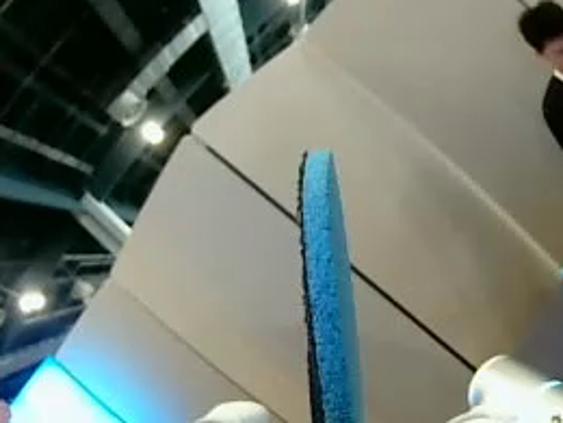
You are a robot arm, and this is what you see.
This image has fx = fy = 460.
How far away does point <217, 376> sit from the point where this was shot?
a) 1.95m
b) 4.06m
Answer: a)
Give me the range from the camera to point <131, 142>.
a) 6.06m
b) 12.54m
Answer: a)
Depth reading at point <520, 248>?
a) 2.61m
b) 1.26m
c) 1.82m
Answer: c)
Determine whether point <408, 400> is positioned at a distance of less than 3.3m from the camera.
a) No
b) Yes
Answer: b)
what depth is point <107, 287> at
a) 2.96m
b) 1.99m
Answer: b)
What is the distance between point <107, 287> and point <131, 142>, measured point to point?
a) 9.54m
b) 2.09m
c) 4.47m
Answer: c)
